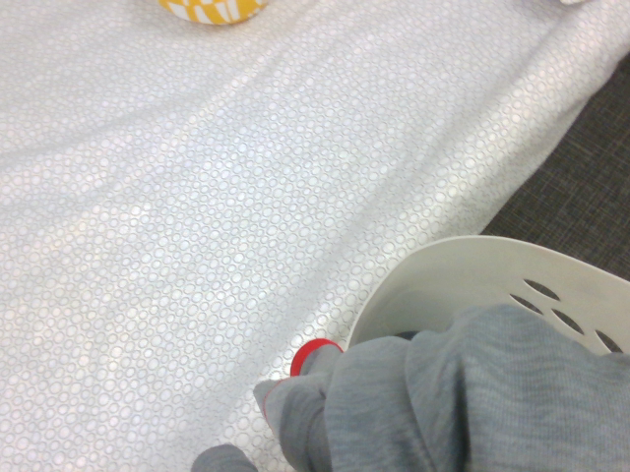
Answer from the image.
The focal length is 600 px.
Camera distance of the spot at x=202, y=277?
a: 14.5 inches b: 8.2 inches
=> a
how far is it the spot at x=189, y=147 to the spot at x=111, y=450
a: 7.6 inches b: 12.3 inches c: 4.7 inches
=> a
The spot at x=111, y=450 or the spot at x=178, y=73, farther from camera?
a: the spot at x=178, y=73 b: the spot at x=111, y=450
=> a
